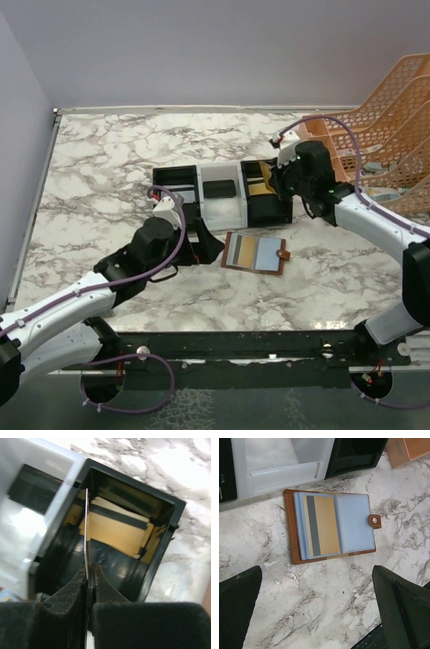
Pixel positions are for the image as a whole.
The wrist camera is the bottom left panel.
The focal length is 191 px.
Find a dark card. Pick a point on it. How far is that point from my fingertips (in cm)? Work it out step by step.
Where the fingertips would meet: at (90, 568), depth ≈ 14.9 cm
Dark card: at (34, 482), depth ≈ 28.0 cm
Forward = object depth - fingertip depth = 28.0 - 14.9 = 13.1 cm
Right of the fingertips ≈ -8.9 cm
Down from the fingertips ≈ -11.1 cm
Total distance = sqrt(forward^2 + right^2 + down^2) = sqrt(13.1^2 + (-8.9)^2 + (-11.1)^2) = 19.3 cm
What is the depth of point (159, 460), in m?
0.29
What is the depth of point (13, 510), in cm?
28.5
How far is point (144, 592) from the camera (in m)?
0.19
